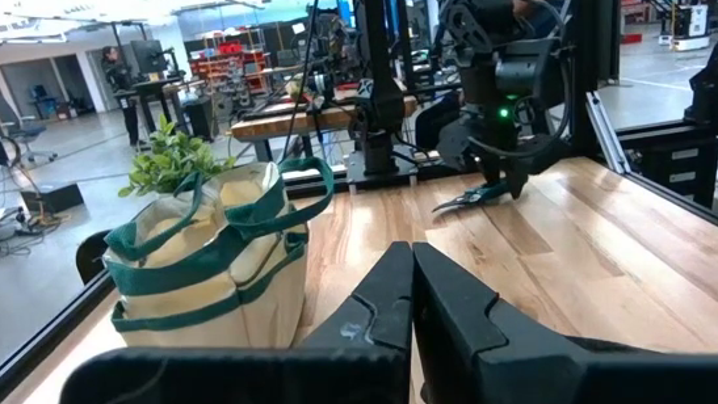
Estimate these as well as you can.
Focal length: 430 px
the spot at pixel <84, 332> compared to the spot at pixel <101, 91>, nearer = spot at pixel <84, 332>
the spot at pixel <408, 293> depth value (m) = 0.08
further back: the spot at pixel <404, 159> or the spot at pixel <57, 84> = spot at pixel <57, 84>
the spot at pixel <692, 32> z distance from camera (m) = 3.72
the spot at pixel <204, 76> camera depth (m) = 4.30
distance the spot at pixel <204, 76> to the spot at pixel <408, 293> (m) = 4.69
